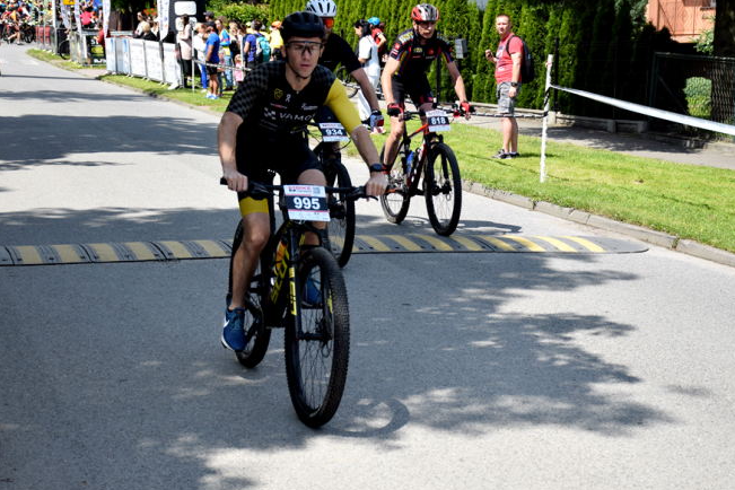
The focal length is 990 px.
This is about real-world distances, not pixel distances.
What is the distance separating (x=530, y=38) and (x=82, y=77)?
742 inches

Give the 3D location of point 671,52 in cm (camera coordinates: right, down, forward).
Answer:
(585, -371, 1891)

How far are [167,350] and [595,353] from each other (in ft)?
8.58

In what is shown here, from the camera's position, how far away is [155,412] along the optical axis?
495cm

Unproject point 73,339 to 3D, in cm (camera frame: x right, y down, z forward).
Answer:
(-181, 58, 612)

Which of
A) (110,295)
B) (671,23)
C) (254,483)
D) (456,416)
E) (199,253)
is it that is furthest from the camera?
(671,23)

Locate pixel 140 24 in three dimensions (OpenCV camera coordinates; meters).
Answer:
(-8.09, -7.87, 35.34)

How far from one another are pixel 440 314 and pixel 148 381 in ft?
7.36

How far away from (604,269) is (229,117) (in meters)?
4.43

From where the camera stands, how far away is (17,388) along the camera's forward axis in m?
5.25

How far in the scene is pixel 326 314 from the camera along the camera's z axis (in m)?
4.59

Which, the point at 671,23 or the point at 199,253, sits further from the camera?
the point at 671,23

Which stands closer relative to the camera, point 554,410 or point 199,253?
point 554,410

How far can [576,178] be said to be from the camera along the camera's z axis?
12879mm

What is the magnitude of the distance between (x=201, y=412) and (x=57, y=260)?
3.65 m

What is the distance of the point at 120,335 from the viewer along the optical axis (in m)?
6.20

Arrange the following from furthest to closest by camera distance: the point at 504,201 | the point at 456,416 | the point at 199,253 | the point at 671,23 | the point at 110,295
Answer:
the point at 671,23, the point at 504,201, the point at 199,253, the point at 110,295, the point at 456,416

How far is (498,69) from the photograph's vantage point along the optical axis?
15.7 m

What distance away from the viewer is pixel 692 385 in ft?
18.1

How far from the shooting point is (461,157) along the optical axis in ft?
48.2

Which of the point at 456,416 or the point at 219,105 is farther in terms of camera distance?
the point at 219,105

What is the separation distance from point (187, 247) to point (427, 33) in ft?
10.7

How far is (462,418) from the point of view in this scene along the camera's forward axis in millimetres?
4953
